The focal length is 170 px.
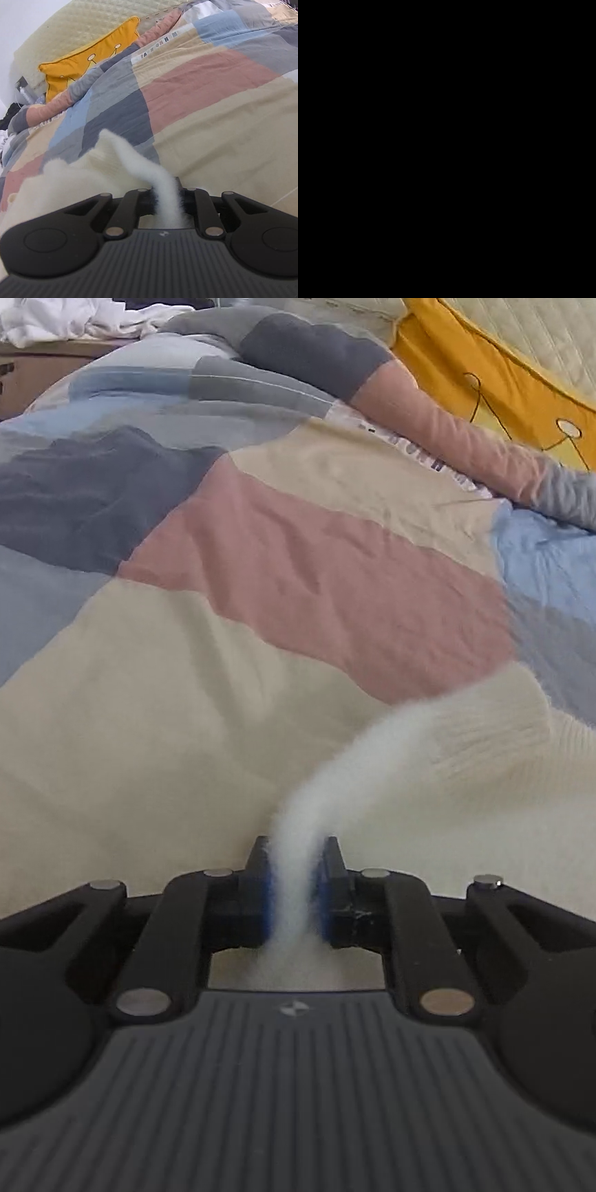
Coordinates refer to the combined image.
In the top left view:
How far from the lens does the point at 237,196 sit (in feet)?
0.269

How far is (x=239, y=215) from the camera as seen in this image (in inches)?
2.49

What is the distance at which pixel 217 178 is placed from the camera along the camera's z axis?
0.489 ft

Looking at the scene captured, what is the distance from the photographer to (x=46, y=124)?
598mm

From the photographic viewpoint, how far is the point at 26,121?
1.921ft

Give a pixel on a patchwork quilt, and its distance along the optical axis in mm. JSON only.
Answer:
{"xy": [219, 91], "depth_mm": 237}

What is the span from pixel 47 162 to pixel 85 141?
14.3cm

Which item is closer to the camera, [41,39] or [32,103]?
[41,39]

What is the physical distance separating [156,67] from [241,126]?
328 millimetres

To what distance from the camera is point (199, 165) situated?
0.559ft

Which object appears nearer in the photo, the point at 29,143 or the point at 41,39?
the point at 29,143

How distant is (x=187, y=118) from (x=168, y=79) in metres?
0.155

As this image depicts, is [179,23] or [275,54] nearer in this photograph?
[275,54]

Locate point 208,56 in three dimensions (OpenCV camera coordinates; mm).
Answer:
(137, -220, 341)

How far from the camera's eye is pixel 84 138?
0.361 meters

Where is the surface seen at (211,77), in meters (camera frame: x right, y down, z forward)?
(0.113, -0.132, 0.278)

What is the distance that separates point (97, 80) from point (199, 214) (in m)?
0.587

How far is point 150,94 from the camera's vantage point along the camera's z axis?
0.337m
